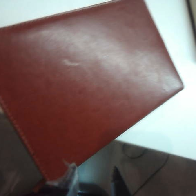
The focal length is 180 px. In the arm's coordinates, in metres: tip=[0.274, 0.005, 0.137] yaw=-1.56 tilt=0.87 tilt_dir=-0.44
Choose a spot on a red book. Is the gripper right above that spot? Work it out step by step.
Red book: pixel (76, 81)
Where the gripper would land: (57, 160)
Offset right in the image ≈ 0.012 m
Offset up in the image ≈ 0.077 m
Image right, in the arm's axes = (cos(yaw), sin(yaw)) = (cos(-1.56), sin(-1.56)) = (0.011, -1.000)
Image up, in the arm's axes = (-sin(yaw), cos(yaw)) = (1.000, 0.011)
Move = offset right × image right + offset up × image up = 0.012 × (0.011, -1.000) + 0.077 × (1.000, 0.011) = (0.077, -0.011) m
New position = tip + move = (0.274, 0.005) + (0.077, -0.011) = (0.351, -0.006) m
Distance to move = √(0.077² + (-0.011)²) = 0.078 m
Lined up (within 0.02 m)? 0.078 ≥ 0.02, so no
